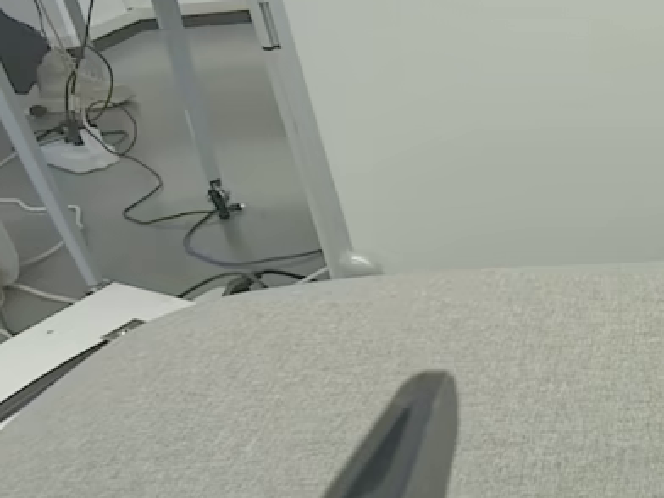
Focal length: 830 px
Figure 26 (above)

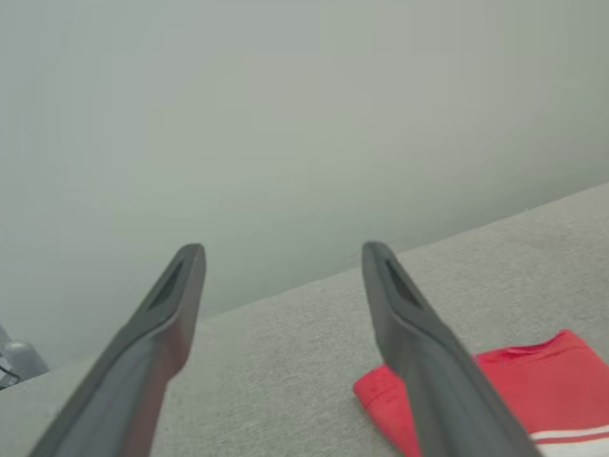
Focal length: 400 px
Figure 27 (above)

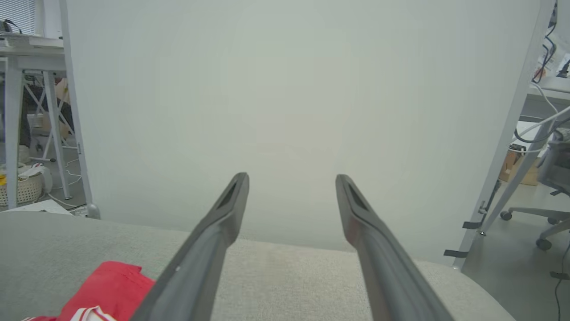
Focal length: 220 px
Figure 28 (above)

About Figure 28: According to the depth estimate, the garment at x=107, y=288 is 25.1 cm from the camera.
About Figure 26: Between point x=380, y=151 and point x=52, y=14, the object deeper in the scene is point x=52, y=14.
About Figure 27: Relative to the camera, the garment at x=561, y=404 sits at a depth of 23.9 cm.
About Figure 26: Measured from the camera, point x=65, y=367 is 79.4 cm away.
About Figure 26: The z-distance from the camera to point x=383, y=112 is 63.4 cm.
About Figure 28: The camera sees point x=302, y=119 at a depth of 52.4 cm.
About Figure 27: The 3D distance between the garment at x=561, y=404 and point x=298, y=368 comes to 16.5 cm.
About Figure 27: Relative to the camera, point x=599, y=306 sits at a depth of 31.1 cm.
